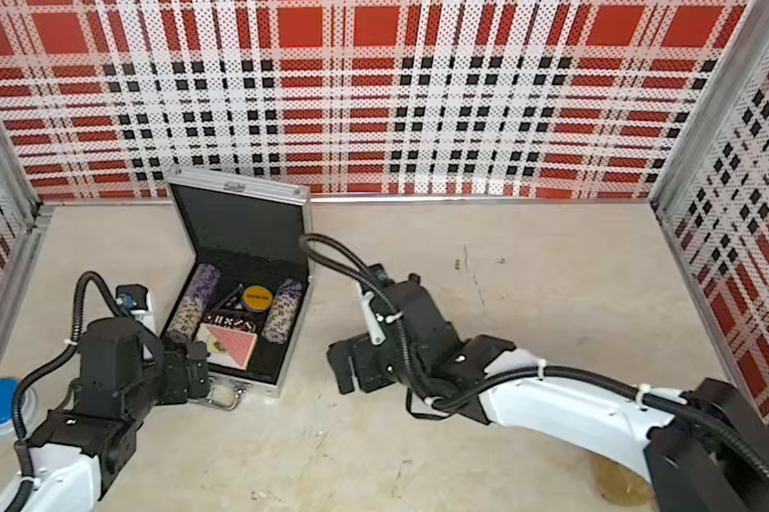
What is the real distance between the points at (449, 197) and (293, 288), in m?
0.404
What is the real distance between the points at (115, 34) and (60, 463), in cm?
68.3
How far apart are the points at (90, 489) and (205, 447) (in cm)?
35.8
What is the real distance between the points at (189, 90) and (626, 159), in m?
0.780
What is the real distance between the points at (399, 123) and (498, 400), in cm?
66.2
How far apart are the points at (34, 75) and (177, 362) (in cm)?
58.2
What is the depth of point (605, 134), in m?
1.165
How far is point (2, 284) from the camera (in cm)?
118.3
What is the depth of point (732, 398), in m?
0.495
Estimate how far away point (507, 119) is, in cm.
115.8
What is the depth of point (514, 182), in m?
1.263
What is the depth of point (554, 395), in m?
0.572
